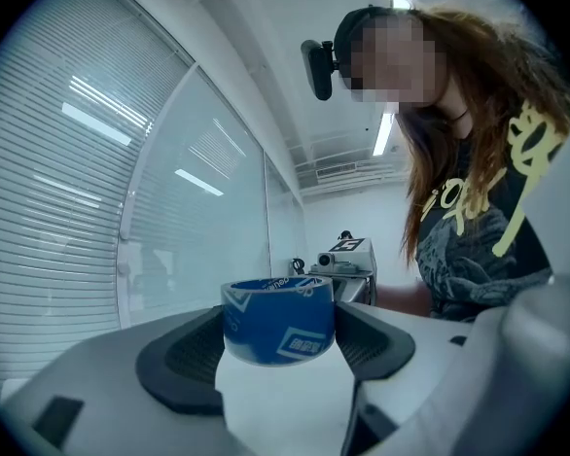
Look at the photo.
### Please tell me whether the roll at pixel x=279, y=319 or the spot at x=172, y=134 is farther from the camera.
the spot at x=172, y=134

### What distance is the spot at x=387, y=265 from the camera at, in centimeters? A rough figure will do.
296 cm

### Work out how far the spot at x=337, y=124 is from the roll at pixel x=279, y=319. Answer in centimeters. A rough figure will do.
320 cm

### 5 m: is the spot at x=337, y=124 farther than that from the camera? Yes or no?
no

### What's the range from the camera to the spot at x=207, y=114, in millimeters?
731 mm

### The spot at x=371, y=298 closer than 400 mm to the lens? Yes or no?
yes

